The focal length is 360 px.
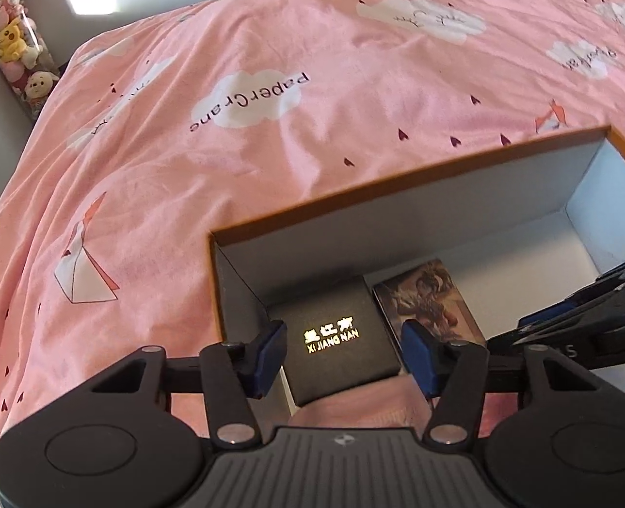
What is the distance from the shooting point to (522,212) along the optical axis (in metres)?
0.260

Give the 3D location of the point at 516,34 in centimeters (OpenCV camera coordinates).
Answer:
(33.8, -37.4, 45.9)

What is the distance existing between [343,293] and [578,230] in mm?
224

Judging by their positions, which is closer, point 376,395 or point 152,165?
point 376,395

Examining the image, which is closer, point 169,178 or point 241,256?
point 241,256

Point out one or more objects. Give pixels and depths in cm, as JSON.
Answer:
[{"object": "storage box", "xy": [417, 175], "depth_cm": 19.1}, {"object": "brown illustrated card pack", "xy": [427, 301], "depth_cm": 24.4}, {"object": "black box", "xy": [337, 345], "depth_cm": 22.7}, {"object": "pink duvet", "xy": [293, 122], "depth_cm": 39.4}]

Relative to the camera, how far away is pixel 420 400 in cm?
20.1

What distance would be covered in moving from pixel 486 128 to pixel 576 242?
0.515 ft

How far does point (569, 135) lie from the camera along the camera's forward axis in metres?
0.187

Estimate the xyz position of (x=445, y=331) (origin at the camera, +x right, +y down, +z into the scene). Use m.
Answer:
(0.090, 0.053, 0.232)

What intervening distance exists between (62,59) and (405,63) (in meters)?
1.866

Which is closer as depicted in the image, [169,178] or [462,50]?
[169,178]

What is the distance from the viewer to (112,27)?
131.4 cm

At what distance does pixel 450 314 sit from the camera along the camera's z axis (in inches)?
9.32

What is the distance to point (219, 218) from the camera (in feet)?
0.968

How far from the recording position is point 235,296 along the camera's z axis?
0.203m

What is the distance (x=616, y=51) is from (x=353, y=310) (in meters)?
0.664

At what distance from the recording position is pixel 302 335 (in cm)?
23.4
